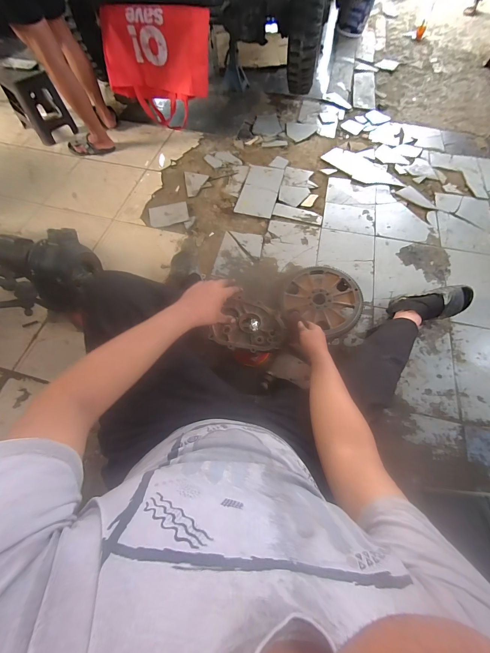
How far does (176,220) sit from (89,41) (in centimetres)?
96.0

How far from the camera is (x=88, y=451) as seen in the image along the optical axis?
21.67 inches

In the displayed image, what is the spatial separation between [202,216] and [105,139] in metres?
0.66

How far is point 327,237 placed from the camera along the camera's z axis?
1.26m

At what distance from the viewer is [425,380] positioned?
96.2 cm

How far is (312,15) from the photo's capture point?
3.888ft

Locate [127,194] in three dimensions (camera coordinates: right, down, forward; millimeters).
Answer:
(-580, -650, 1361)

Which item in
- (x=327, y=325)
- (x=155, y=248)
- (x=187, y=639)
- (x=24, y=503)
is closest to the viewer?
(x=187, y=639)

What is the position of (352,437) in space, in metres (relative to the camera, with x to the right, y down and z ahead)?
(0.187, 0.193, 0.483)

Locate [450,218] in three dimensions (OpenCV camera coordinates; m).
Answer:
(0.963, -0.506, 1.298)

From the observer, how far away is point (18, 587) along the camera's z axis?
158 mm

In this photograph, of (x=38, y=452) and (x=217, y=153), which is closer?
(x=38, y=452)

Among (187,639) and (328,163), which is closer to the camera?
(187,639)

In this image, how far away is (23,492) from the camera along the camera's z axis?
0.762 feet

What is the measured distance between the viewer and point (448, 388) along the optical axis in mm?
945

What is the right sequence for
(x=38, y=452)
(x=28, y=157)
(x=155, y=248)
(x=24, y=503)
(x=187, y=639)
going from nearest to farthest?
(x=187, y=639)
(x=24, y=503)
(x=38, y=452)
(x=155, y=248)
(x=28, y=157)

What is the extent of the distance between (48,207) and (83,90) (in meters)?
0.52

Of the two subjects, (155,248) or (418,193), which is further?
(418,193)

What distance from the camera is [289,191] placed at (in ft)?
4.54

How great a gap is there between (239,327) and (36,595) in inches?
29.88

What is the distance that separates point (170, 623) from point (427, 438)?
0.96 metres

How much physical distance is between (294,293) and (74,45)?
141.2cm

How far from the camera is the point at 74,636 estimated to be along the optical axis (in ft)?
0.48
